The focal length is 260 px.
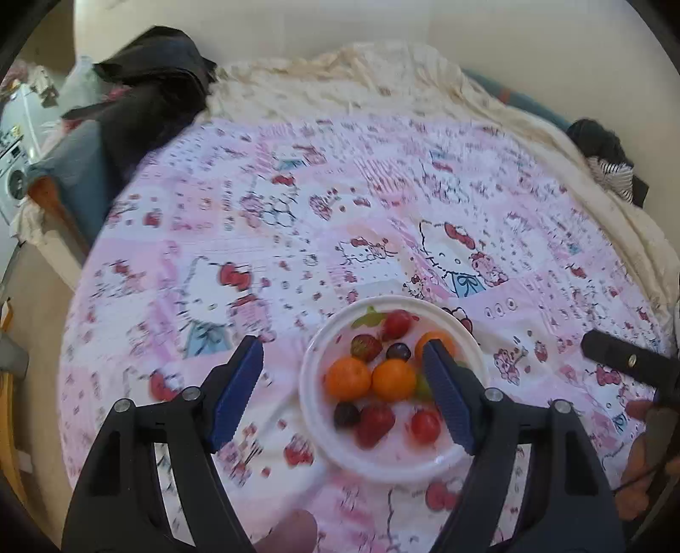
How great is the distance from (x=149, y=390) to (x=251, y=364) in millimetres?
188

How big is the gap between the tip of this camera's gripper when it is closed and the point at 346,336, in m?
0.14

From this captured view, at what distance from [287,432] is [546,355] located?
13.01 inches

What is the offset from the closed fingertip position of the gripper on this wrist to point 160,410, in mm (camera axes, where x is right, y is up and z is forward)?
(-57, -9, -71)

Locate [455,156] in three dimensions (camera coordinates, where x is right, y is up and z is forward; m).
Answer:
(0.277, 0.284, 0.549)

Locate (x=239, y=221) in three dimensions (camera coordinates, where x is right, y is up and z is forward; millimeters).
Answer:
(-145, 73, 346)

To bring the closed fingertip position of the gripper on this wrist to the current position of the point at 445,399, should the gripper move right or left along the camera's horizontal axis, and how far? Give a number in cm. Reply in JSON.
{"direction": "right", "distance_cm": 3.8}

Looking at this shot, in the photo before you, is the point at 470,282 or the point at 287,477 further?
the point at 470,282

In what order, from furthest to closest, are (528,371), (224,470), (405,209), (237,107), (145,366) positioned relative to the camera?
1. (237,107)
2. (405,209)
3. (528,371)
4. (145,366)
5. (224,470)

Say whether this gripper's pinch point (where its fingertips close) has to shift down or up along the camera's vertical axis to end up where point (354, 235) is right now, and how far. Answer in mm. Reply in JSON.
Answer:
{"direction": "up", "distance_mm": 87}

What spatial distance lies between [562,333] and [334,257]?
34.2cm

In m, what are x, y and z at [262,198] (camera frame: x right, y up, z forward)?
(-0.125, 0.118, 0.386)

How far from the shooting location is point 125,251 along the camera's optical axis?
0.25 metres

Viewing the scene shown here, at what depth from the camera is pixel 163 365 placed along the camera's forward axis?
204mm

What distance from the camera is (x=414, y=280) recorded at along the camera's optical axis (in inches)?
12.33

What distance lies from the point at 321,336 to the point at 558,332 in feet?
1.06

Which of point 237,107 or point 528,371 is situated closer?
point 528,371

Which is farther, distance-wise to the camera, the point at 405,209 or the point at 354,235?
the point at 405,209

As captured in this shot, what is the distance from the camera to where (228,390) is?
0.07 metres

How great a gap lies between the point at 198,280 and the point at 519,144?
3.178 feet

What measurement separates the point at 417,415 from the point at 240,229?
1.027ft

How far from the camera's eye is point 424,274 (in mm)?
308

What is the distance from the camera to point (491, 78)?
0.86 metres

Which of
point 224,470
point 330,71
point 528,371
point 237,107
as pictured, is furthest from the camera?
point 330,71

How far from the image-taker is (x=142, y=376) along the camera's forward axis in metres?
0.19

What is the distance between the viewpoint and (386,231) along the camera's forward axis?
1.209 feet

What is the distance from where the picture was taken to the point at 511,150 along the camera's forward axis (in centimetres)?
64.2
